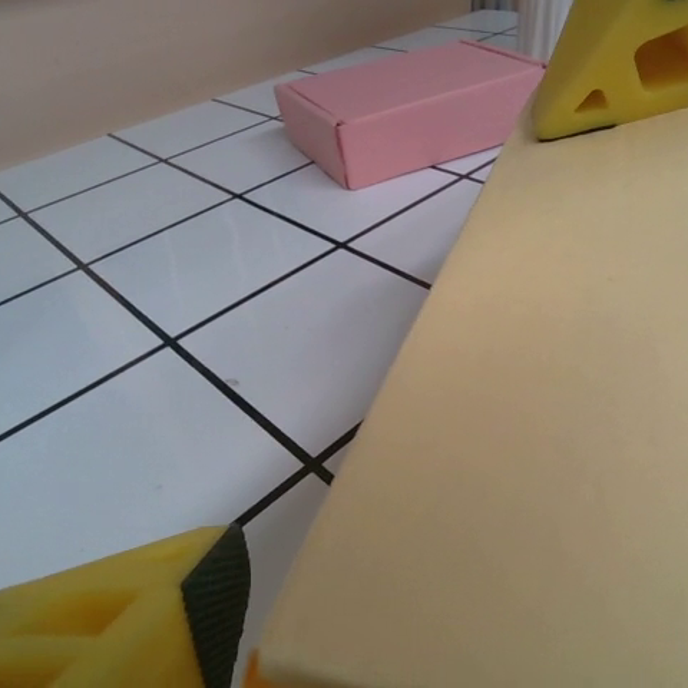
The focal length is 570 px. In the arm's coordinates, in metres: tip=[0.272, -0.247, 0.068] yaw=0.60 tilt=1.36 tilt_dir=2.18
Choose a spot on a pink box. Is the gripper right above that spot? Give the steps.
Pink box: pixel (394, 115)
Where the gripper would land: (405, 553)
Gap right in the image ~ -0.004 m
Gap up in the image ~ 0.291 m
Image right, in the arm's axes = (cos(yaw), sin(yaw)) = (cos(0.60), sin(0.60)) = (0.825, 0.565)
Image up, in the arm's axes = (-sin(yaw), cos(yaw)) = (-0.565, 0.825)
Move = gap right * image right + gap up * image up = -0.004 * (0.825, 0.565) + 0.291 * (-0.565, 0.825) = (-0.168, 0.238) m
Goal = tip + move = (0.272, -0.247) + (-0.168, 0.238) = (0.104, -0.009) m
Distance to move = sqrt((-0.168)**2 + 0.238**2) = 0.291 m
Lined up (within 0.02 m)? 0.291 >= 0.02, so no
